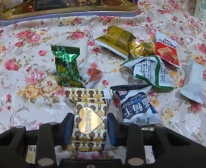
Query: Taking point (123,110) as the closer one, how much farther is the gold tray at (69,13)? Use a full sentence.
Result: The depth offset of the gold tray at (69,13) relative to point (123,110) is 10.4 cm.
Query: Where along the depth axis is the green packet at (66,66), counting from the camera? Use a full sentence.
Result: The scene depth at the green packet at (66,66) is 16.8 cm.
Query: Give me the range from the camera to the heart at (89,109). Use a full sentence.
Result: In this image, the depth of the heart at (89,109) is roughly 14.7 cm.
Query: Depth reading at the red packet at (166,49)? Use a full sentence.
Result: The z-distance from the camera to the red packet at (166,49) is 23.6 cm.
Query: If I drew a straight line from the long white bar at (192,82) to point (36,123), how long would it be? Use a full sentence.
Result: From the long white bar at (192,82) to point (36,123) it is 21.4 cm.
Query: Compute the depth of the blue-and-white packet at (137,107) in camera coordinates. Use a full sentence.
Result: The blue-and-white packet at (137,107) is at a depth of 15.8 cm.
Query: For the long white bar at (192,82) and point (156,114), whose distance to the camera is larger? Use a full sentence.
Result: Of the long white bar at (192,82) and point (156,114), the more distant from the viewpoint is the long white bar at (192,82).
Query: Depth reading at point (156,88)? Use a full sentence.
Result: Judging by eye, point (156,88) is 20.8 cm from the camera.
